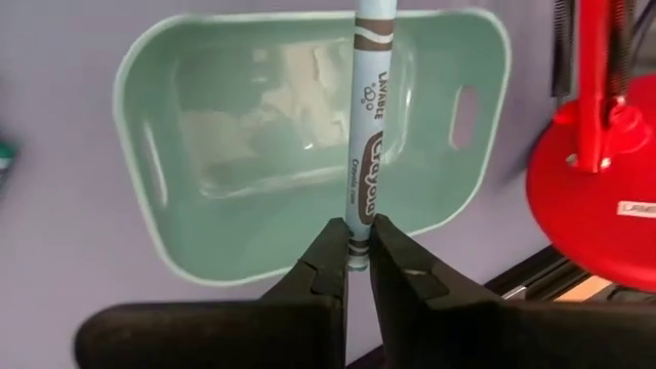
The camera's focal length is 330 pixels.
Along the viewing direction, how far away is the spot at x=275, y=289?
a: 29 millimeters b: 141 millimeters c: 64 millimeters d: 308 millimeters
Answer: c
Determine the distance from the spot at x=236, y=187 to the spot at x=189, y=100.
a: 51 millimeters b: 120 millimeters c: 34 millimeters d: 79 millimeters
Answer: a
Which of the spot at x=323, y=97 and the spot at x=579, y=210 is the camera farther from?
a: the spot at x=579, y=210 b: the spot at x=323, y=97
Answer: a
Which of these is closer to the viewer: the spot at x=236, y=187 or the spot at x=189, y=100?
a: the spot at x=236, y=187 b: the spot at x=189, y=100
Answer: b
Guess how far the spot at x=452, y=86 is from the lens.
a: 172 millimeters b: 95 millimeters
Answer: a
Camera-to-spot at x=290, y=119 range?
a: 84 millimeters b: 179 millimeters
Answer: b
